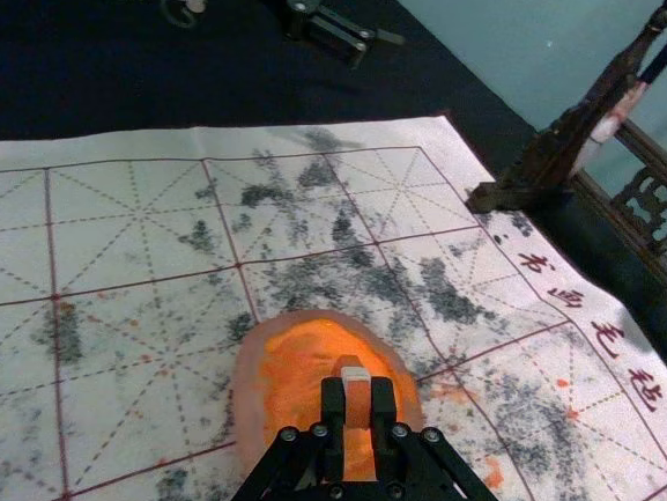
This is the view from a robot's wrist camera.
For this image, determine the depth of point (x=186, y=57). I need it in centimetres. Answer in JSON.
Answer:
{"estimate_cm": 41.7}
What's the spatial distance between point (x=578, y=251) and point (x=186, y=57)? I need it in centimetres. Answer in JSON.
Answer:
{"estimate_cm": 38.2}
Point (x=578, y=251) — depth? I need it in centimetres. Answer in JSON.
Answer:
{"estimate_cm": 36.4}
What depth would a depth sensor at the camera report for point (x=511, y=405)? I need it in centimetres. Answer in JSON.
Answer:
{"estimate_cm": 25.1}
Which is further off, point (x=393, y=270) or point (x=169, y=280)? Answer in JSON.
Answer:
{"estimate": "point (x=393, y=270)"}
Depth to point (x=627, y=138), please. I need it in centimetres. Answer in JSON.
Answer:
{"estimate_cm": 29.7}
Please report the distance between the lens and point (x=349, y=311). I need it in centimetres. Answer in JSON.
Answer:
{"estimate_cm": 27.7}
